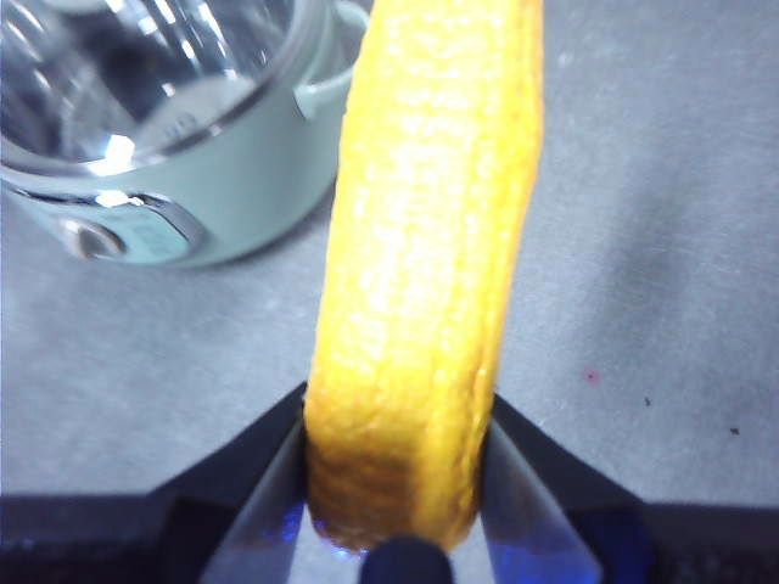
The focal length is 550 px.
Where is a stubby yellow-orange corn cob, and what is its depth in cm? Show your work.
Pixel: (426, 260)
Endpoints: (326, 260), (510, 285)
Size in pixels = √((510 - 326)² + (285 - 260)²) = 186 px
Actual size ≈ 3.9 cm
Depth = focal length × actual size / size in pixels = 550 × 3.9 / 186 = 11.5 cm
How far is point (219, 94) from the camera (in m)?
0.460
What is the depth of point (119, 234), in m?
0.337
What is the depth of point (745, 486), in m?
0.332
